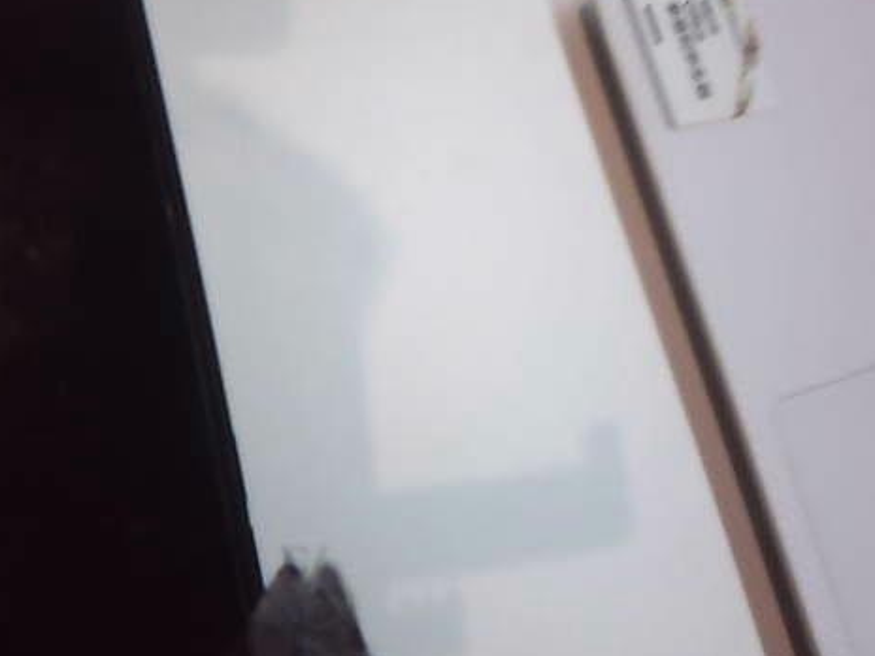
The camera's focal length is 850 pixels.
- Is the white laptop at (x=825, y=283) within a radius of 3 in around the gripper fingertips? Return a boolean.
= false
